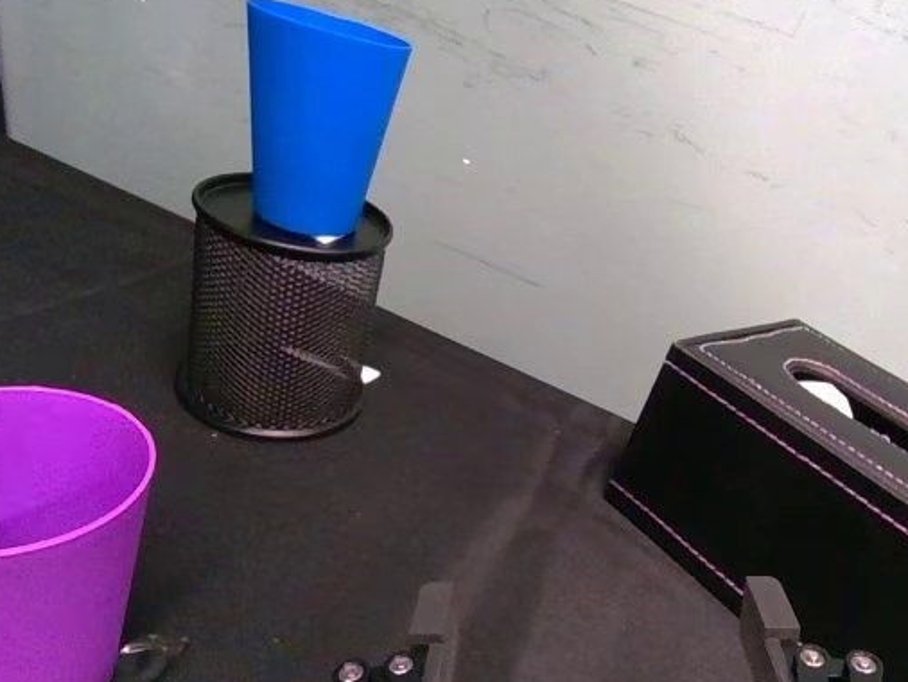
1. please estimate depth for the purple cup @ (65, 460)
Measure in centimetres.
Roughly 20 cm.
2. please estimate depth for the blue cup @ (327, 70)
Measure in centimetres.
Roughly 26 cm.
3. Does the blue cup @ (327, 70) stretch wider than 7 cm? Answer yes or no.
no
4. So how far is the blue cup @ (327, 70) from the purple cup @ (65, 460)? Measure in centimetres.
Close to 16 cm.
